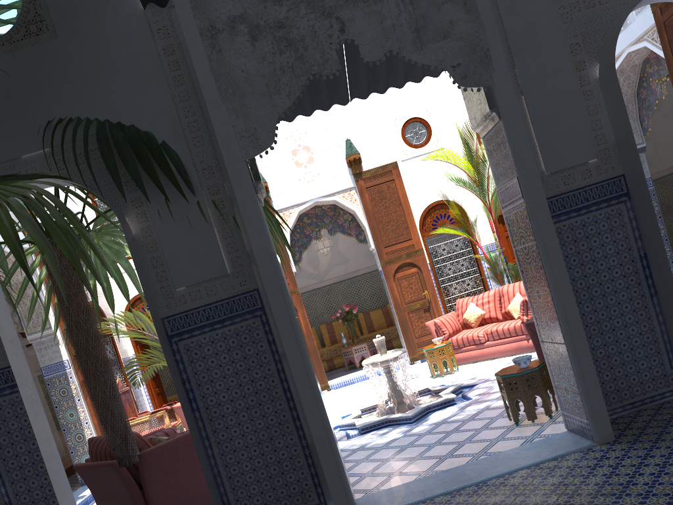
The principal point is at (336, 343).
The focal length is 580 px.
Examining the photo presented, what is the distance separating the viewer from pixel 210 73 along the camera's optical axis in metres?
2.36

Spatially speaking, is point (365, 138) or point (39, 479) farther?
point (365, 138)

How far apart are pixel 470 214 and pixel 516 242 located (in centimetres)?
489

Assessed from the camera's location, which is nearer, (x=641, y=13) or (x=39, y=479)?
(x=39, y=479)

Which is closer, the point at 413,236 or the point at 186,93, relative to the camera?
the point at 186,93

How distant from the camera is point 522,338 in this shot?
5.73 m

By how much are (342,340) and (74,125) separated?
19.5ft

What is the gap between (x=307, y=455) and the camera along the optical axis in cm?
274

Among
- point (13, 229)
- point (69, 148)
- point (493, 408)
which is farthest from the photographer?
point (493, 408)

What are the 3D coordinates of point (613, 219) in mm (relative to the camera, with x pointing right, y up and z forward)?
(1322, 589, 2747)

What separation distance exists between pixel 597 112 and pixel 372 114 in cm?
492

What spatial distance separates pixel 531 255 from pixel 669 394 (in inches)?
40.0

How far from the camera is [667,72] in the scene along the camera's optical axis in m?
4.99

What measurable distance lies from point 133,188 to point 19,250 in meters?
0.67

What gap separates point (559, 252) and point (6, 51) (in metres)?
2.62

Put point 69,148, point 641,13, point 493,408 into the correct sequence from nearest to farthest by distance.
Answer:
point 69,148 → point 493,408 → point 641,13

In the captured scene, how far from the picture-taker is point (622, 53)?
16.7 feet

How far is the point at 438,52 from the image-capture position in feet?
7.87

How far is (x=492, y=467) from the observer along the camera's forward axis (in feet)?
8.54

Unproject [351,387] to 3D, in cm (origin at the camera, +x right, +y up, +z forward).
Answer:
(19, -54, 709)

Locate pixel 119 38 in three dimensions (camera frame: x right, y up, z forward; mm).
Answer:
(-981, 1382, 2609)

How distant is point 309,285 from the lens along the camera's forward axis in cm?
960

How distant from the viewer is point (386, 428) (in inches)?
175
